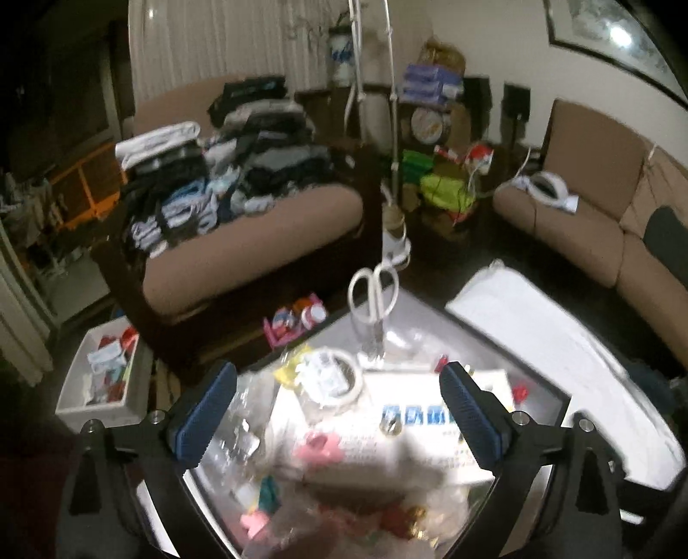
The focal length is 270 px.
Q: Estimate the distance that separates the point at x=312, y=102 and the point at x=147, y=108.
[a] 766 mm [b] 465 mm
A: [a]
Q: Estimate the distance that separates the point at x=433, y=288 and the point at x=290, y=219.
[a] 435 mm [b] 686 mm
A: [b]
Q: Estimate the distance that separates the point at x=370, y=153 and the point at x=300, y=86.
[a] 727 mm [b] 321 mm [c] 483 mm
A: [a]
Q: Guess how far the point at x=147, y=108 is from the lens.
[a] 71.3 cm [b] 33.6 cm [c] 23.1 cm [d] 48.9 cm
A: [a]
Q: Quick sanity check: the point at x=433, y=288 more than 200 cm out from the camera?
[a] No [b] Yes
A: [a]
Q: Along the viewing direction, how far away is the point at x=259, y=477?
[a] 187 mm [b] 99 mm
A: [a]
